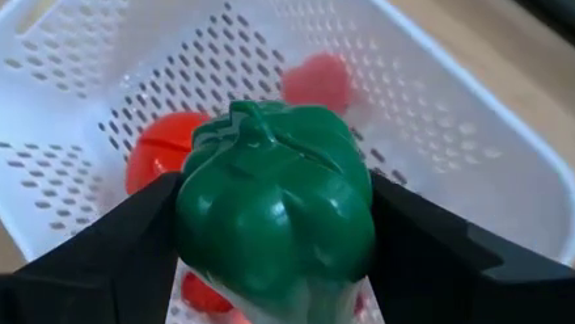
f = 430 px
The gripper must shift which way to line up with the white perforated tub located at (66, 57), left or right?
Left.

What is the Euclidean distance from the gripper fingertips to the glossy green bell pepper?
3.0 cm.

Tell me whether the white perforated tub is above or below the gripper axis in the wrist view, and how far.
Up 1.0 cm.

